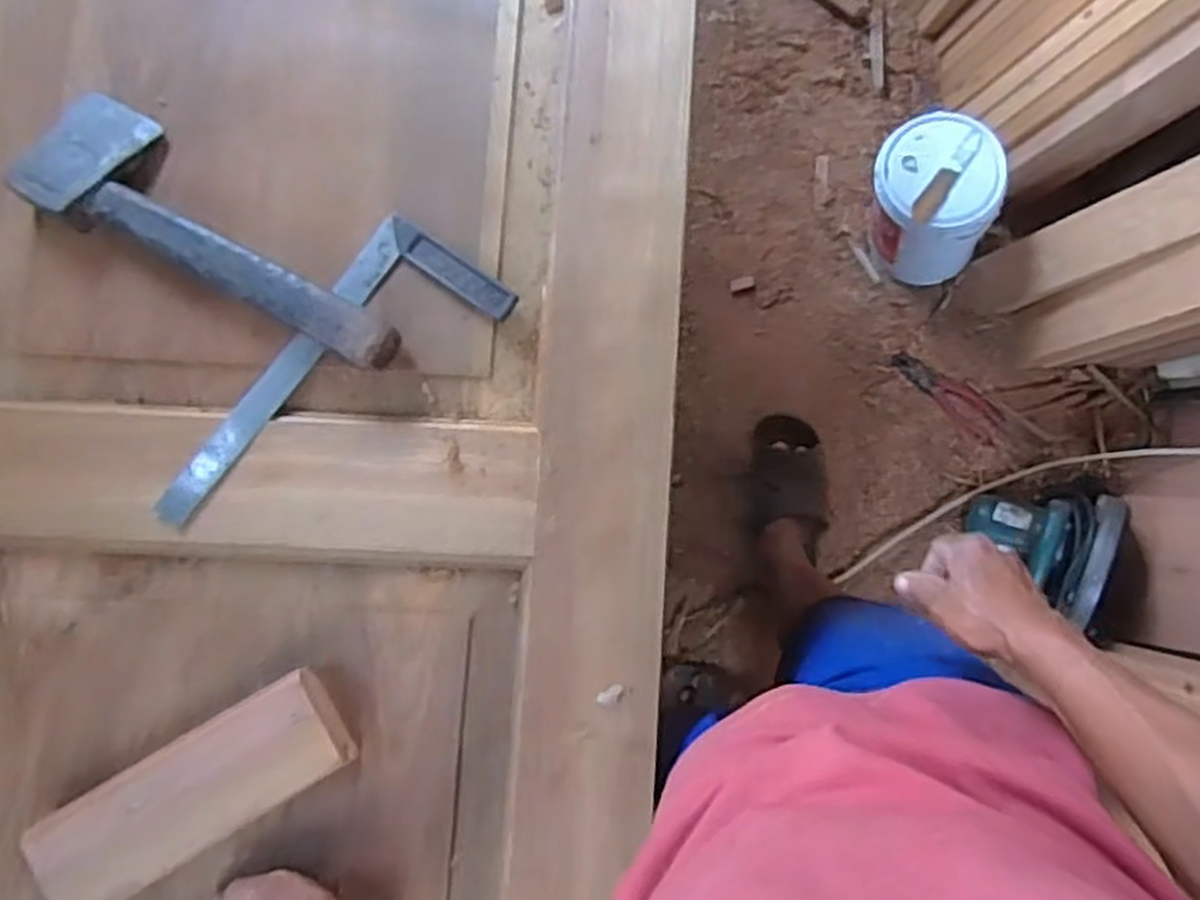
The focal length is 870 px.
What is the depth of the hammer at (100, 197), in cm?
69.2
